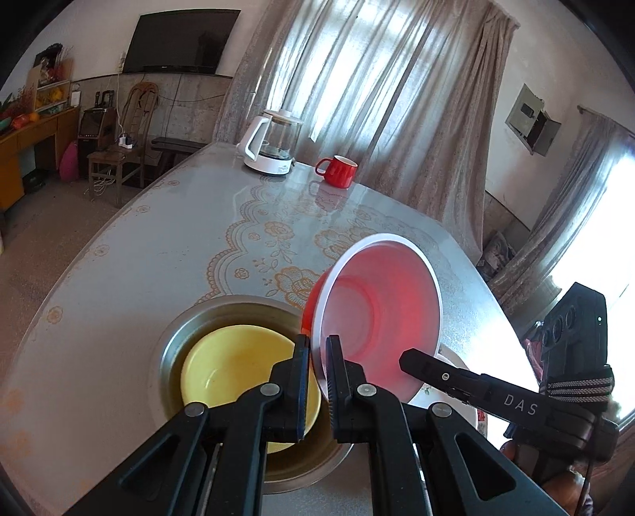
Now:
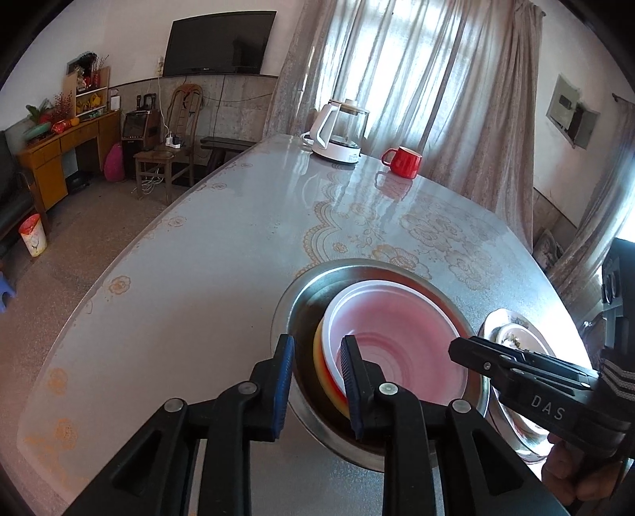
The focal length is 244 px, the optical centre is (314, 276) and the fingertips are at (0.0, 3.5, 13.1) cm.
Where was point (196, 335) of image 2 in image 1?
[109, 361]
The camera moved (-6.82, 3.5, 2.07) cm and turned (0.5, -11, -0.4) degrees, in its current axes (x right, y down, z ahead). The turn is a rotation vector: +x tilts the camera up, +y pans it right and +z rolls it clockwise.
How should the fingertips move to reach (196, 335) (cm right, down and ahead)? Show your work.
Same point in image 1: (109, 361)
Lens distortion: too large to triangulate
Depth by eye ≈ 17.9 cm
Right of the camera ≈ -9.7 cm
Down from the camera ≈ 4.8 cm
From the fingertips = (right, down, depth) - fingertips = (-9.7, 4.8, 17.9) - (0.0, 3.5, 13.1) = (-9.7, 1.3, 4.8) cm
If I closed now, would that point be between the fingertips? no
